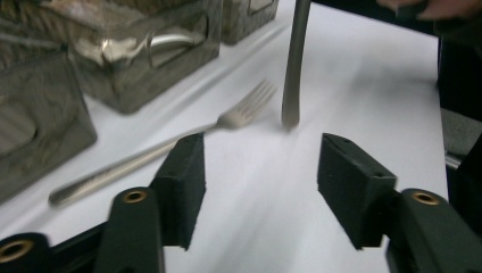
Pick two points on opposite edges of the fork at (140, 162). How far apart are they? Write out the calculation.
Physical span ≈ 20.7 cm
Edge pixels: (57, 206), (273, 93)
Span in the image = √((273 - 57)² + (206 - 93)²) = 244 px
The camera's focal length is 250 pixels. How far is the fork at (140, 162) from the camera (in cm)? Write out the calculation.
Distance = focal length · physical span / span in the image = 250 · 20.7 / 244 = 21.2 cm
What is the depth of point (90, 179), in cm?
16.7
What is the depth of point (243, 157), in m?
0.20
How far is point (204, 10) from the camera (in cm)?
23.9
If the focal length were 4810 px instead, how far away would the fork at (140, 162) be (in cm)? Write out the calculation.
Distance = focal length · physical span / span in the image = 4810 · 20.7 / 244 = 408.1 cm
